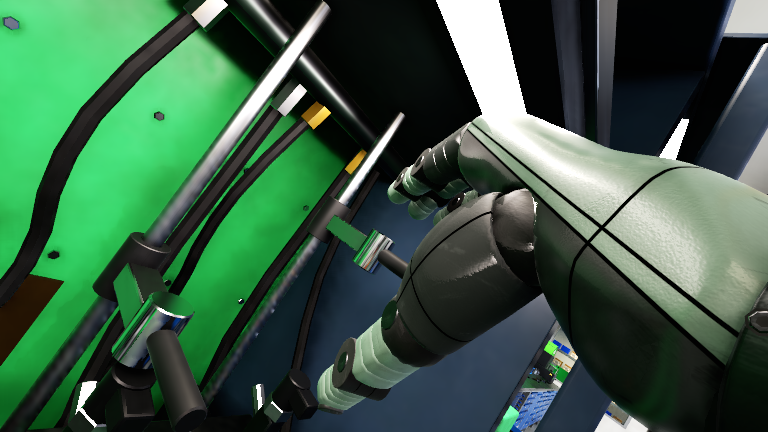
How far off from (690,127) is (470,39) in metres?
0.539

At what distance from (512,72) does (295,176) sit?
410 millimetres

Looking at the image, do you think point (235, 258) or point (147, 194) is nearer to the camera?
point (147, 194)

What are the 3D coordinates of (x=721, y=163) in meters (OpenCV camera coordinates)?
(0.355, -0.055, 0.341)

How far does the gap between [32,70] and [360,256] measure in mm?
365

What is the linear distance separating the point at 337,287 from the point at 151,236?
322 millimetres

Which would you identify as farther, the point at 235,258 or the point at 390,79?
the point at 235,258

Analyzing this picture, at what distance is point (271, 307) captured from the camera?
0.378m

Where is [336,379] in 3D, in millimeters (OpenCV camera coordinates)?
(-21, 72, 142)

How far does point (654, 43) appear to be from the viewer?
407 mm

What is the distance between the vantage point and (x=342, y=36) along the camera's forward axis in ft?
1.056

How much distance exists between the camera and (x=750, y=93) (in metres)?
0.353

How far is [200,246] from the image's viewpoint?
1.350ft

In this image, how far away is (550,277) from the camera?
0.076m

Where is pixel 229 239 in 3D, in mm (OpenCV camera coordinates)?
(-246, 37, 517)

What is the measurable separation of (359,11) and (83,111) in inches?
9.89

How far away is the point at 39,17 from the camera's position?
0.304m

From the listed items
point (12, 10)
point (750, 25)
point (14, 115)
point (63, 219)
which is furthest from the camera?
point (750, 25)

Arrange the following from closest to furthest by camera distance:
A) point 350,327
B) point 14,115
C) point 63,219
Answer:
point 14,115
point 63,219
point 350,327

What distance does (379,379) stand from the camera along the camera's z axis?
0.130 metres

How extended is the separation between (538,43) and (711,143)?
311 millimetres

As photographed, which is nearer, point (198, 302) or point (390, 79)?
point (390, 79)

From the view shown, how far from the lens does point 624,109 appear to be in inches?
16.93
